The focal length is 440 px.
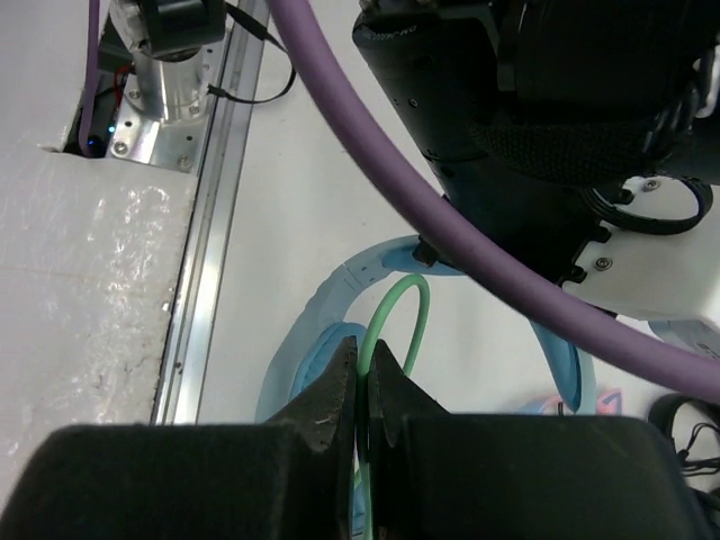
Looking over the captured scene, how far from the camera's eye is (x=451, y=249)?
71mm

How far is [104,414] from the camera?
14.81 inches

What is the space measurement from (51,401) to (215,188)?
0.247m

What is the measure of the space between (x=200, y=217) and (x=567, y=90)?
0.419 metres

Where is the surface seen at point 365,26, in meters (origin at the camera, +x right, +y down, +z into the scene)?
(0.000, -0.076, 0.136)

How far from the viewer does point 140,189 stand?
0.439 metres

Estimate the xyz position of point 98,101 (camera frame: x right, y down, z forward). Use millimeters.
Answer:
(-274, -176, 449)

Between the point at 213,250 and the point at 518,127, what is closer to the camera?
the point at 518,127

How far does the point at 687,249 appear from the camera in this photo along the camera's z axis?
142mm

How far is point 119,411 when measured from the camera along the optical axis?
1.250 feet

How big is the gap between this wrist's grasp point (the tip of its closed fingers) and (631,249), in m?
0.103

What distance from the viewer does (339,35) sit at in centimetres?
58.5

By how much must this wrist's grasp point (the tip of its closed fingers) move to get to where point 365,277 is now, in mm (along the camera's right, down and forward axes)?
(2, -21, 142)

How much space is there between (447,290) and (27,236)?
1.404 ft

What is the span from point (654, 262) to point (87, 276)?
0.435m

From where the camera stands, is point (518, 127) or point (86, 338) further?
point (86, 338)

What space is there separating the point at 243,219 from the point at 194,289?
0.297 feet

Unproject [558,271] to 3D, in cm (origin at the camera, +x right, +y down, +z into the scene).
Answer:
(7.7, -0.1, 17.7)

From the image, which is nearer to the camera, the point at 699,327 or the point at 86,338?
the point at 699,327

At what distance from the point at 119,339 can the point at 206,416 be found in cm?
10.6

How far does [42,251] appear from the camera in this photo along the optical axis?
1.302 ft

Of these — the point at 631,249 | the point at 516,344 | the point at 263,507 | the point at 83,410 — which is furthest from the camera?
the point at 516,344

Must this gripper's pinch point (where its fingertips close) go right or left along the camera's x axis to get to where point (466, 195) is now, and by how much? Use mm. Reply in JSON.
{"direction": "right", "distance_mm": 40}

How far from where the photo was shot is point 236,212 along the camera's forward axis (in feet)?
1.551

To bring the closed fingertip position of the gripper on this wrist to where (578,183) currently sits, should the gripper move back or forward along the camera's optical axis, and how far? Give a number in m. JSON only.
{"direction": "back", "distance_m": 0.034}

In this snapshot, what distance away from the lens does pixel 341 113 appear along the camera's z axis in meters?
0.069

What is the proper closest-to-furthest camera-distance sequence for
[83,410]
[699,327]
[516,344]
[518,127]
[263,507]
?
[263,507] → [518,127] → [699,327] → [83,410] → [516,344]
